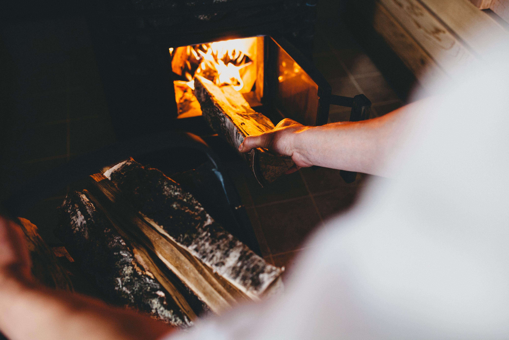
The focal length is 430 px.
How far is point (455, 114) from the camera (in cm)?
54.6
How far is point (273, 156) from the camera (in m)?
0.768
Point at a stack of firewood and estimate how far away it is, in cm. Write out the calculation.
Pixel: (159, 247)
Edges: (64, 201), (259, 297)
Size in pixels = √((259 − 64)² + (297 − 201)²) = 217 px
Real size ≈ 30.5 cm
Depth = focal length × real size ÷ size in pixels = 430 × 30.5 ÷ 217 = 60.4 cm
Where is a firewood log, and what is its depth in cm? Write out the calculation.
Pixel: (193, 229)
Edges: (115, 166), (275, 290)
Size in pixels = √((275 − 115)² + (290 − 166)²) = 202 px
Real size ≈ 27.8 cm
Depth = focal length × real size ÷ size in pixels = 430 × 27.8 ÷ 202 = 59.2 cm
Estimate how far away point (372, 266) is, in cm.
90.3
